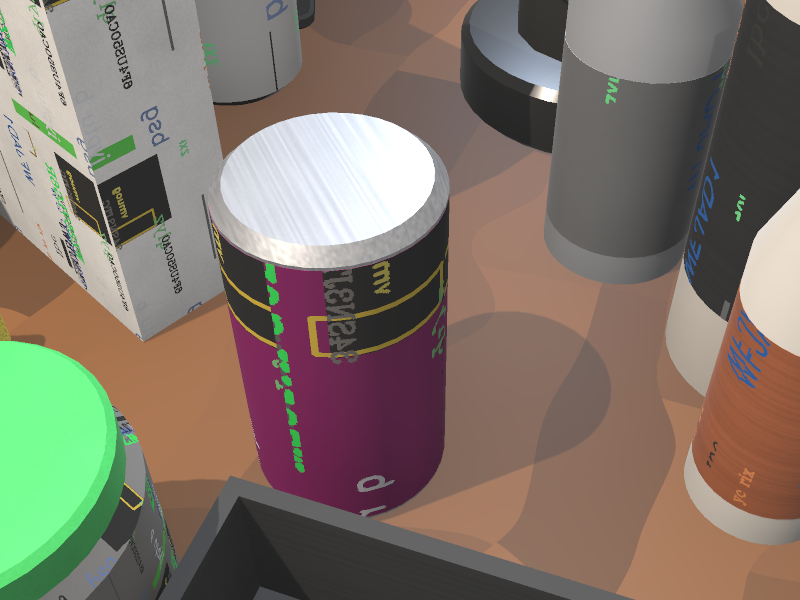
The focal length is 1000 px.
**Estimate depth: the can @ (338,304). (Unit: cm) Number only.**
25.9

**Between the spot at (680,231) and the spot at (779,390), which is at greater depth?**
spot at (680,231)

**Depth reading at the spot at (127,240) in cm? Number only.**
36.1

